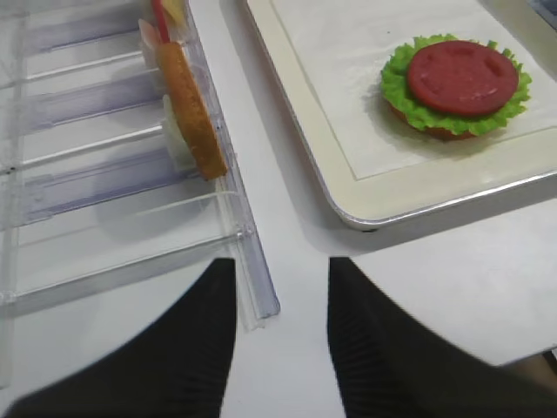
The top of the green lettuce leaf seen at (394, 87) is 25 mm above the tabletop.
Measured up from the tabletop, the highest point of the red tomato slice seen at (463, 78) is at 34 mm.
